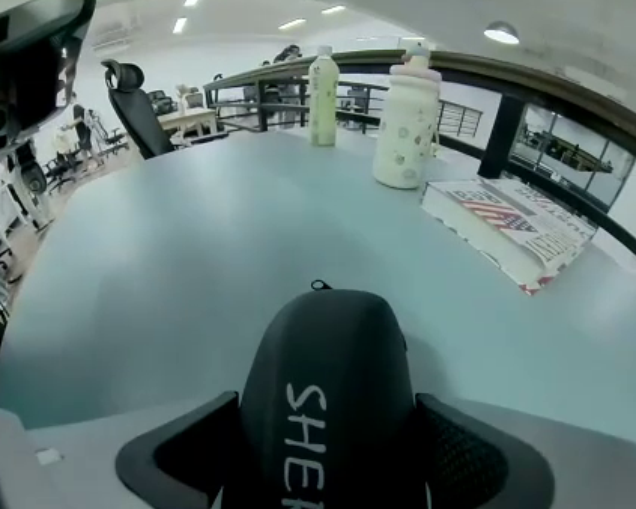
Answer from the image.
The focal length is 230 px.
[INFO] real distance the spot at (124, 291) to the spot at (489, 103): 8483 millimetres
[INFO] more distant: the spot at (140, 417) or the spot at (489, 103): The spot at (489, 103)
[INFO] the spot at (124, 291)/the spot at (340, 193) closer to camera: The spot at (124, 291)
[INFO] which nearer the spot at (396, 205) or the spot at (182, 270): The spot at (182, 270)
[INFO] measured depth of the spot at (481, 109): 5306 millimetres
